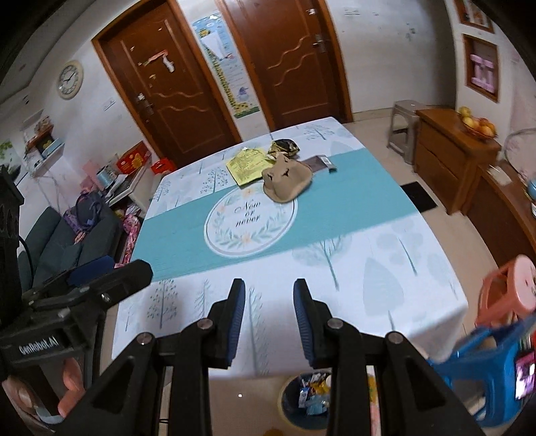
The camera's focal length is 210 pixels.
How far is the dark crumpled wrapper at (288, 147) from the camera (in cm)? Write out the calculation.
Real size ~ 6.9 cm
Endpoints: (269, 147), (299, 148)
Apparent size = sqrt((299 - 269)**2 + (148 - 147)**2) = 30 px
Distance = focal length * real size / apparent size = 210 * 6.9 / 30 = 48.3 cm
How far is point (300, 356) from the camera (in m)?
0.22
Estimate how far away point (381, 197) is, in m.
0.33
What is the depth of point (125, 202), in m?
1.73
